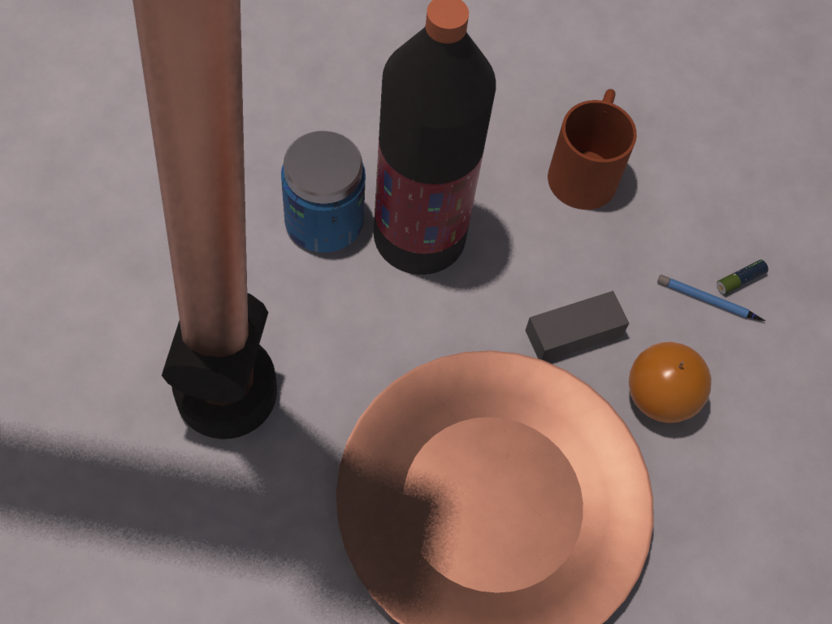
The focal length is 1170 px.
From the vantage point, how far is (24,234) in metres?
1.078

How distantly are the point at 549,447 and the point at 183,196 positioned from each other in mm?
455

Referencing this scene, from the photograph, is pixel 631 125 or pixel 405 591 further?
pixel 631 125

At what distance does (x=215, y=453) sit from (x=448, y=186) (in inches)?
11.87

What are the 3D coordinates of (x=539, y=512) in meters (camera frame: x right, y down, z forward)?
(0.105, 0.169, 0.985)

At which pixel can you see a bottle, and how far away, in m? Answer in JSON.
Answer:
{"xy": [431, 141], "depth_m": 0.893}

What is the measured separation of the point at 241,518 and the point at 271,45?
1.628 feet

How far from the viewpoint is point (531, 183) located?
113.7 cm

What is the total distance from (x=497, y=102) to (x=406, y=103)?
0.322 meters

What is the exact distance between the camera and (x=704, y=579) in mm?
972

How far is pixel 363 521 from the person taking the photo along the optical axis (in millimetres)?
961

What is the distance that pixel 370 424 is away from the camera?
0.995m

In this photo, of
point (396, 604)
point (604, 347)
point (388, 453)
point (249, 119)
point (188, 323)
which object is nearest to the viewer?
point (188, 323)

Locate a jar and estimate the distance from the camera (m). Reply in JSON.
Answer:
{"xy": [323, 191], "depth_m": 1.001}

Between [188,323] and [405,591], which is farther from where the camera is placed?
[405,591]

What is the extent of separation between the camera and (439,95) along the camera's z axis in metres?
0.861

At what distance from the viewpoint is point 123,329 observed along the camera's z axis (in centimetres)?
104.1

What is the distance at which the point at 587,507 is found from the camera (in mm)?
988

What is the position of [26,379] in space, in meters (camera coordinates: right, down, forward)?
(-0.339, 0.059, 1.014)
